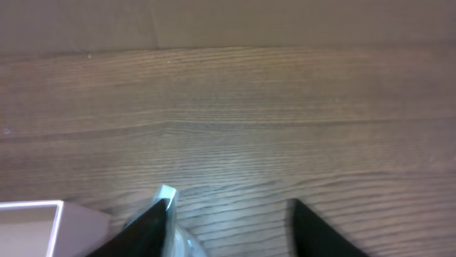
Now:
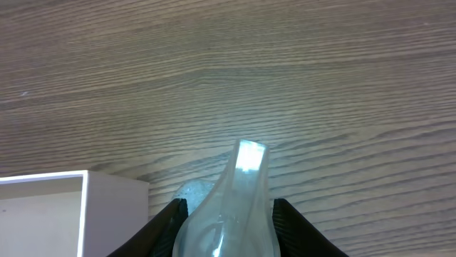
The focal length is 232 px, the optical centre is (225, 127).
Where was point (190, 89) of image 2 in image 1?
[155, 138]
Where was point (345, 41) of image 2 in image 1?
[279, 108]
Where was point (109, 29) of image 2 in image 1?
[93, 83]
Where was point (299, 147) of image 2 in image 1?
[237, 190]
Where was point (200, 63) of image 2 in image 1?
[165, 117]
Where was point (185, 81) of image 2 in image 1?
[152, 130]
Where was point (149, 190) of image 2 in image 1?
[111, 221]
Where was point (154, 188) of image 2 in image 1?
[115, 219]
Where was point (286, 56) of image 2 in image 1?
[234, 116]
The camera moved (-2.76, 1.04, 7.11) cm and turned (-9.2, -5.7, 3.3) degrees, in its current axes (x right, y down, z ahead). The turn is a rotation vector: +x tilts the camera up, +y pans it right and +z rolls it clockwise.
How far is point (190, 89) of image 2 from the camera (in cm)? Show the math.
Match in image 1: (155, 138)
Lens distortion: small
Corrected for the turn = (155, 138) rotated by (9.2, 5.7, -3.3) degrees = (179, 104)
Shift in y = 104 − 89 = 15 px
Pixels from centre = 104 − 127 = -23 px
Depth = (focal length × move down − pixels from centre × move ahead) ÷ shift = (232 × 1.04 − (-23) × 7.11) ÷ 15 = (241.28 − (-163.53)) ÷ 15 = 404.81 ÷ 15 = 27.0 cm
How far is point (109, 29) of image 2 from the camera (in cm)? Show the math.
Match in image 1: (93, 83)
Lens distortion: small
Corrected for the turn = (93, 83) rotated by (9.2, 5.7, -3.3) degrees = (114, 53)
Shift in y = 53 − 29 = 24 px
Pixels from centre = 53 − 127 = -74 px
Depth = (focal length × move down − pixels from centre × move ahead) ÷ shift = (232 × 1.04 − (-74) × 7.11) ÷ 24 = (241.28 − (-526.14)) ÷ 24 = 767.42 ÷ 24 = 32.0 cm
